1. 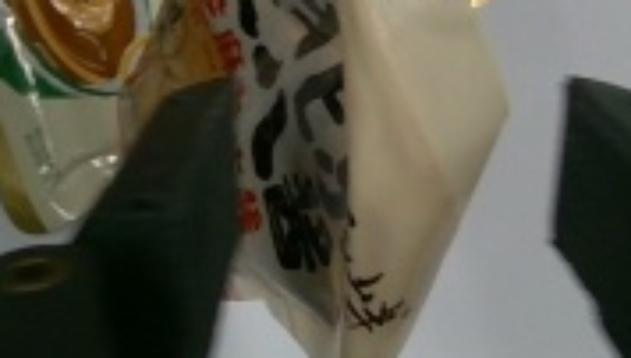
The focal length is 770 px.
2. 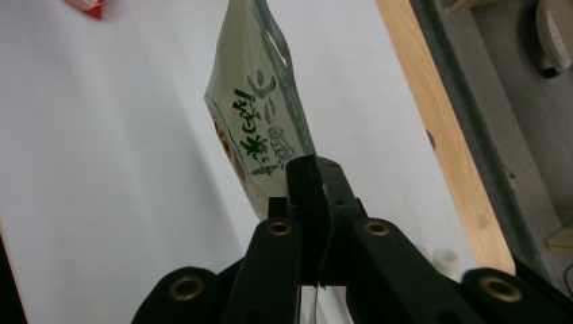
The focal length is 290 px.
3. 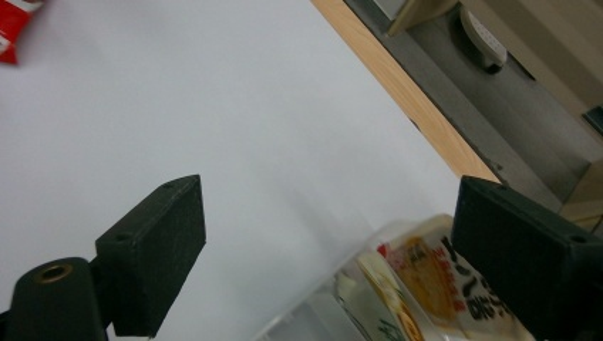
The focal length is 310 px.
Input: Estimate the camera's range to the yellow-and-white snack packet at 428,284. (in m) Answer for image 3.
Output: Its depth is about 0.242 metres.
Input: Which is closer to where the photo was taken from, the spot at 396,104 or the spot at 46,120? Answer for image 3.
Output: I'd say the spot at 46,120.
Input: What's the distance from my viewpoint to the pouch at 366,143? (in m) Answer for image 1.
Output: Depth: 0.078 metres.
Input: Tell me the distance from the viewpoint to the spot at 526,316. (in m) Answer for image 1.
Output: 0.270 metres.
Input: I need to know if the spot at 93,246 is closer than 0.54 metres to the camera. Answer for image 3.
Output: yes
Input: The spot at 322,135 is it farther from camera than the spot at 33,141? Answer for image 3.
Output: yes
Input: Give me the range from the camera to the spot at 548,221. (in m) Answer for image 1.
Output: That's 0.279 metres.
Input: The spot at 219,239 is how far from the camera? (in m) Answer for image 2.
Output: Estimated at 0.314 metres.
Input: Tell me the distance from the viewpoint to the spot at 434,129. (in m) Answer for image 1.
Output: Close to 0.071 metres.
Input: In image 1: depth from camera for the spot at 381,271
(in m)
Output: The spot at 381,271 sits about 0.080 metres away.
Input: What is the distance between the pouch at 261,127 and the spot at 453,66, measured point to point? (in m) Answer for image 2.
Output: Around 1.492 metres.
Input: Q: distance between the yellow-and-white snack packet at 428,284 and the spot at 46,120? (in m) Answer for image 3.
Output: Just about 0.356 metres.
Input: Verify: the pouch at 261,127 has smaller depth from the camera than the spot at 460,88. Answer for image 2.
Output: yes
